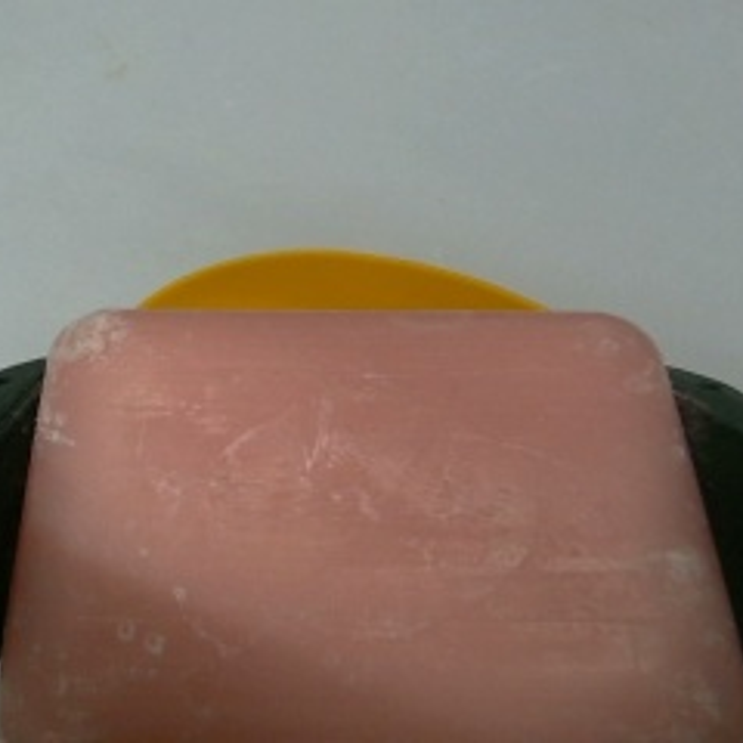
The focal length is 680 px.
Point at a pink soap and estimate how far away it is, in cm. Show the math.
Position in the image: (366, 537)
Edges: (23, 527), (707, 527)
Size in the image = 707 - 23 = 684 px
Real size ~ 7.0 cm
Depth = focal length * real size / size in the image = 680 * 7.0 / 684 = 7.0 cm
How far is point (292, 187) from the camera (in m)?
0.227
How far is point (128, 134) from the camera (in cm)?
24.8
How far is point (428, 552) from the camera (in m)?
0.065
